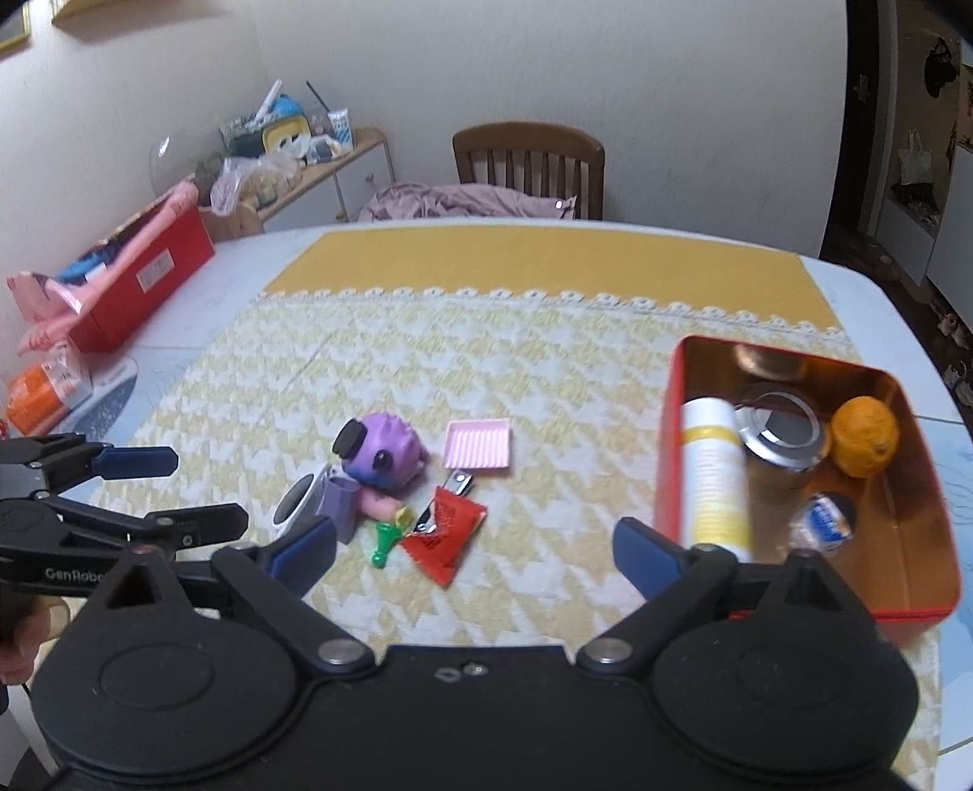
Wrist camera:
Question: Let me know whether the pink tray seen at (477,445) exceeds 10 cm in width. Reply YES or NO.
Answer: NO

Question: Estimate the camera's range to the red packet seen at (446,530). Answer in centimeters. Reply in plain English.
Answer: Depth: 24.7 cm.

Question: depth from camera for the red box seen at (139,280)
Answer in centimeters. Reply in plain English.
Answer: 54.4 cm.

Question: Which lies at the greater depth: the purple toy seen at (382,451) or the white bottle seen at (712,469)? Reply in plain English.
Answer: The purple toy is further away.

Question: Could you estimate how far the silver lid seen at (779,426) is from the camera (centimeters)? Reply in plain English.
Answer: I'd say 24.6 cm.

